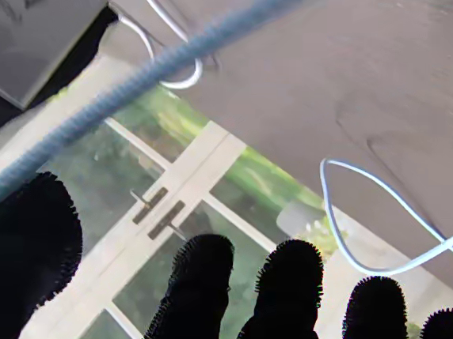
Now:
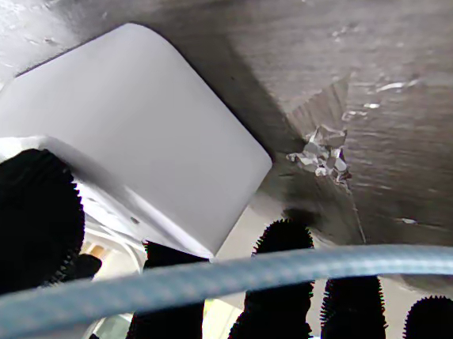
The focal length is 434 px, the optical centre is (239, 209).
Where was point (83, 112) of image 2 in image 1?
out of view
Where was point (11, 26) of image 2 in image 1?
out of view
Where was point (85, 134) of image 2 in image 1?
out of view
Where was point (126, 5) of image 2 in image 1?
out of view
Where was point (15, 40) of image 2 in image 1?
out of view
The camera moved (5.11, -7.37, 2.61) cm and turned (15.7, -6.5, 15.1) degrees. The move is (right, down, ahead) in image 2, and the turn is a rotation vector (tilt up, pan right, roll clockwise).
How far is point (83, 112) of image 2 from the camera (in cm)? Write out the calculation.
Match in image 1: out of view, so can't triangulate
Depth by eye ≈ 8.2 cm
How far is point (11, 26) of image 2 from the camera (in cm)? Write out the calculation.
Match in image 1: out of view, so can't triangulate
Depth by eye ≈ 12.1 cm
